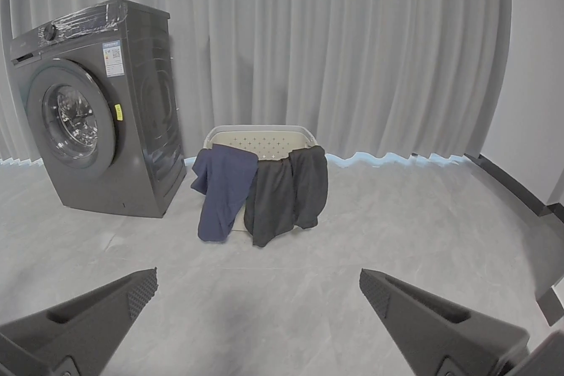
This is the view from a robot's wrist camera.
<question>The navy blue garment at (225, 170) is how far from the camera? Tell me briefly.</question>
<answer>From the lens, the navy blue garment at (225, 170) is about 66.1 centimetres away.</answer>
<question>Tell me how wide the black garment at (309, 163) is. Tell me briefly.</question>
<answer>Width-wise, the black garment at (309, 163) comes in at 10.7 centimetres.</answer>
<question>how wide the navy blue garment at (225, 170) is? Tell me briefly.</question>
<answer>The real width of the navy blue garment at (225, 170) is roughly 18.6 centimetres.</answer>
<question>From this vantage point, how far off is the cream laundry basket at (267, 141)? Tell me briefly.</question>
<answer>In this image, the depth of the cream laundry basket at (267, 141) is roughly 91.5 centimetres.</answer>
